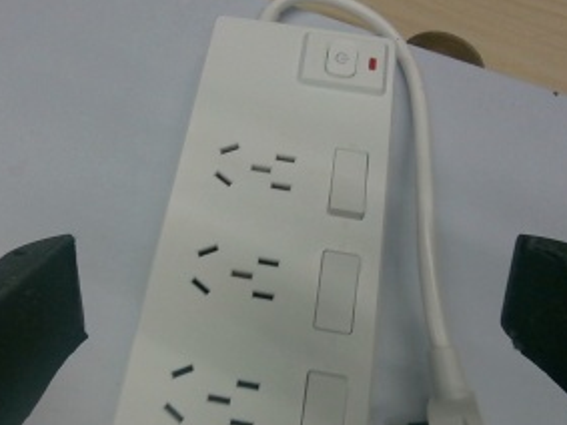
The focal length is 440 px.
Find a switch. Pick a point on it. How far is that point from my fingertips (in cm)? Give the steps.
Where the fingertips would meet: at (284, 247), depth ≈ 11.2 cm
Switch: at (345, 207), depth ≈ 16.9 cm
Forward = object depth - fingertip depth = 16.9 - 11.2 = 5.7 cm
Right of the fingertips ≈ 2.8 cm
Down from the fingertips ≈ -1.2 cm
Distance = √(forward² + right² + down²) = √(5.7² + 2.8² + (-1.2)²) = 6.5 cm
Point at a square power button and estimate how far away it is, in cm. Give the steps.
Position in the image: (343, 61)
Edges: (304, 55), (385, 67)
Size in pixels = √((385 - 304)² + (67 - 55)²) = 82 px
Physical size ≈ 3.6 cm
Depth = focal length × physical size / size in pixels = 440 × 3.6 / 82 = 19.3 cm
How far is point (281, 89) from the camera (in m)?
0.19
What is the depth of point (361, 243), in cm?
16.6
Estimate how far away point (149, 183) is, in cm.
20.2
